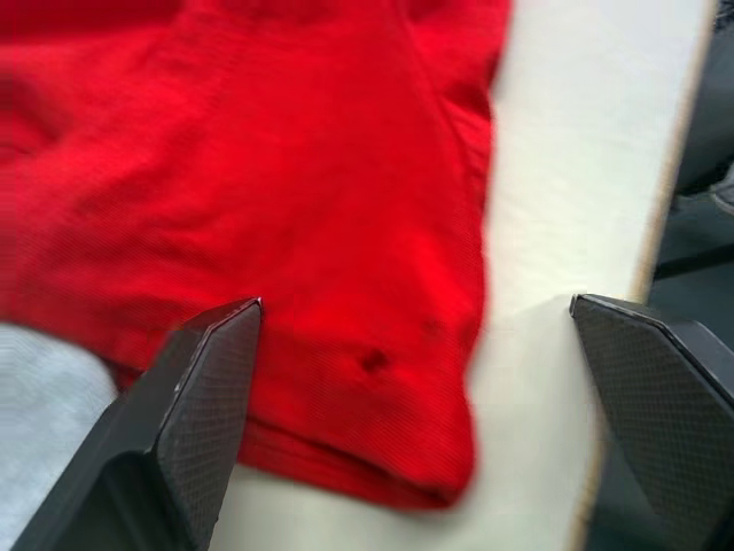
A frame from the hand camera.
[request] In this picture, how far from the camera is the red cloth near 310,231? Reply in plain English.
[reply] The distance from the camera to the red cloth near 310,231 is 4.2 inches.
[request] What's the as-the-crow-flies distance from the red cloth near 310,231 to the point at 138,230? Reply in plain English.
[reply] The actual distance between the red cloth near 310,231 and the point at 138,230 is close to 1.5 inches.
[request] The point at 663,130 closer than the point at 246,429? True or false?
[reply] false
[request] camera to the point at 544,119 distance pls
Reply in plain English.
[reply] The point at 544,119 sits 4.9 inches from the camera.
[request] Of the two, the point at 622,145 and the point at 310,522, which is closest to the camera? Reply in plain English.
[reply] Checking the point at 622,145 against the point at 310,522, the one with less depth is the point at 310,522.
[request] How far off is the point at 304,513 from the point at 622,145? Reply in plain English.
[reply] Measured in 3D, the distance from the point at 622,145 to the point at 304,513 is 4.7 inches.
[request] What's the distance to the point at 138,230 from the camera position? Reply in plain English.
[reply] The camera sees the point at 138,230 at a depth of 3.8 inches.
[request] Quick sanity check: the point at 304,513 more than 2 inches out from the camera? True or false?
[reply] true
